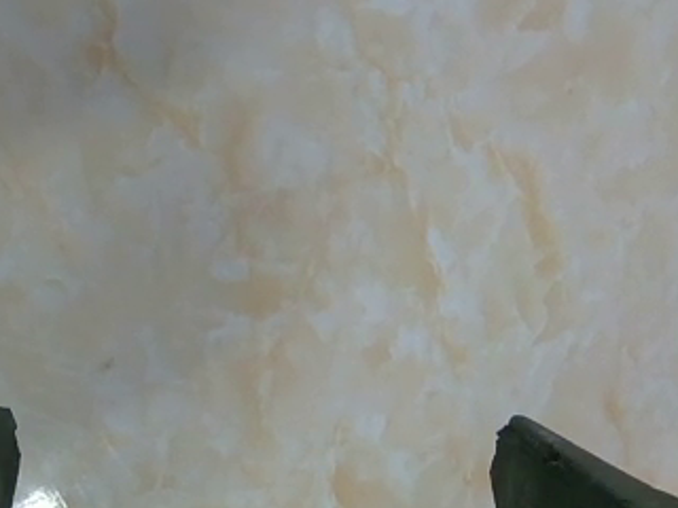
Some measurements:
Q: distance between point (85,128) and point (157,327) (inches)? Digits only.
2.3
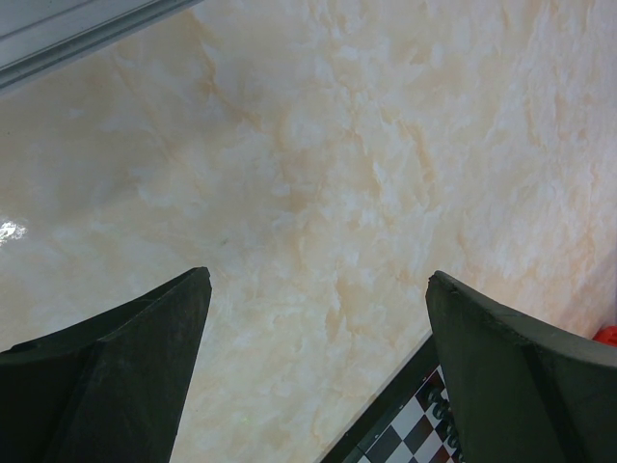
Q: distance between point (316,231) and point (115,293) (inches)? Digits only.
4.7
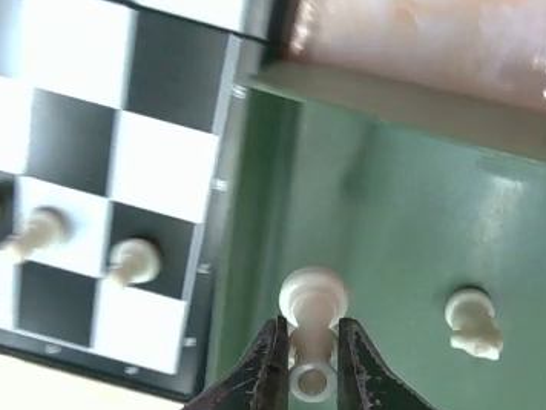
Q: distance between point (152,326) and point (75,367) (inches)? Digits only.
1.5
